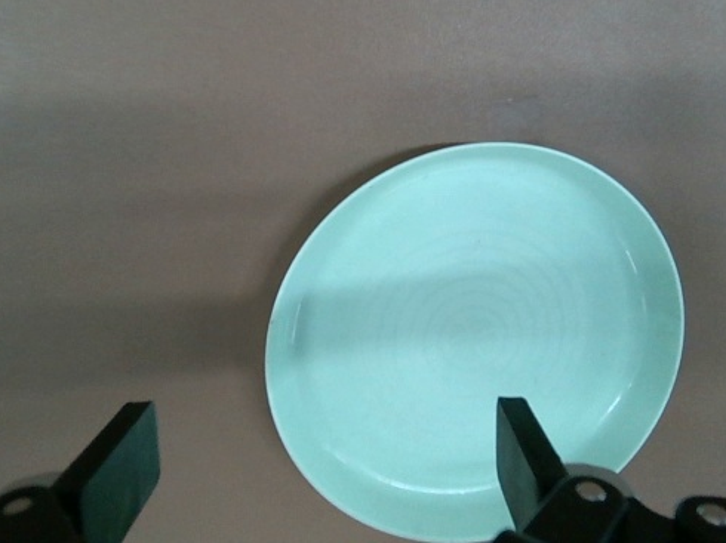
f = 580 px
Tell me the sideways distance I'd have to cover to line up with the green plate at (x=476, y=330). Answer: About 6.0 centimetres right.
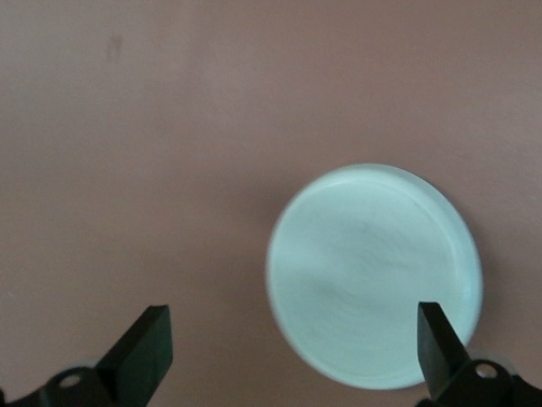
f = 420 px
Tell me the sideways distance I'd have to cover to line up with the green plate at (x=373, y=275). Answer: About 5.2 centimetres right.
